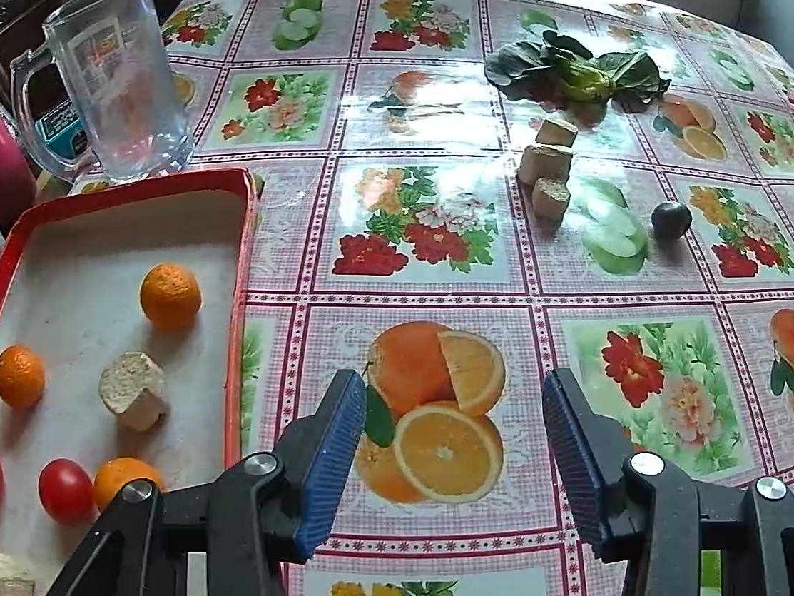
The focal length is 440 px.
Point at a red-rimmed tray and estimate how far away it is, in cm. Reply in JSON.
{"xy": [83, 317], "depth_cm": 19.6}
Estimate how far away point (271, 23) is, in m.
0.369
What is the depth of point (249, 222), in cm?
21.5
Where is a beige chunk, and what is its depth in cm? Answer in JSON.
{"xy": [539, 159], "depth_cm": 27.0}
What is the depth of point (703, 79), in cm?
39.9
